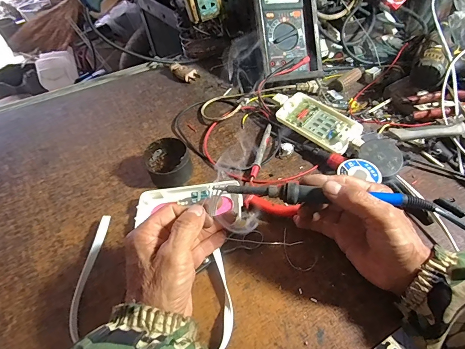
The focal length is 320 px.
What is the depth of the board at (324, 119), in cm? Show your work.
Endpoints: (283, 103), (359, 145)
Real size ≈ 13.3 cm
Size in pixels = √((359 - 283)² + (145 - 103)²) = 87 px
Depth = focal length · real size / size in pixels = 320 · 13.3 / 87 = 48.9 cm
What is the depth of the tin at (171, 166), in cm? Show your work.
Endpoints: (168, 137), (168, 188)
Real size ≈ 6.9 cm
Size in pixels = 188 - 137 = 51 px
Depth = focal length · real size / size in pixels = 320 · 6.9 / 51 = 43.3 cm
